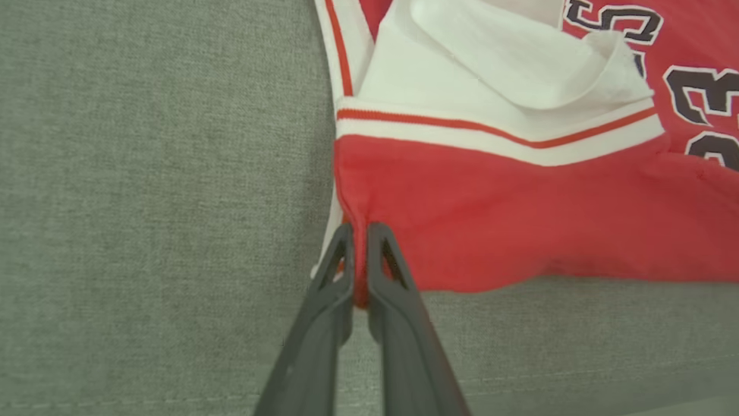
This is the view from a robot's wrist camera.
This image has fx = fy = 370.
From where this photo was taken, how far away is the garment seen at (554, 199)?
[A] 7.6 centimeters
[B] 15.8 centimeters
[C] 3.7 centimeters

B

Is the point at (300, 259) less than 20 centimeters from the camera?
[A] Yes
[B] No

A

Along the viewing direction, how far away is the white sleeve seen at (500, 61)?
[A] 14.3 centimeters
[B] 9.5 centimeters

A

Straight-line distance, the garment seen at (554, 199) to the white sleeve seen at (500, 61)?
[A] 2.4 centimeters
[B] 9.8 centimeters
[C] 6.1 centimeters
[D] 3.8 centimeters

C

